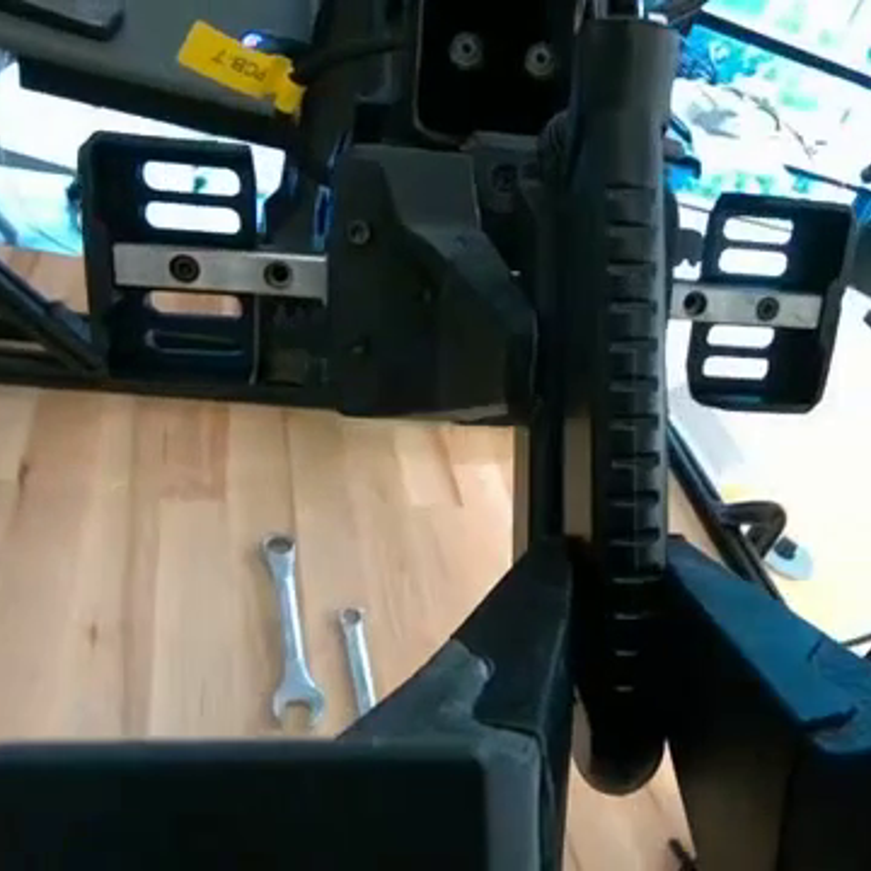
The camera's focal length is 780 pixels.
fingertips to the ribbed black handle at 623,521:
1.5 cm.
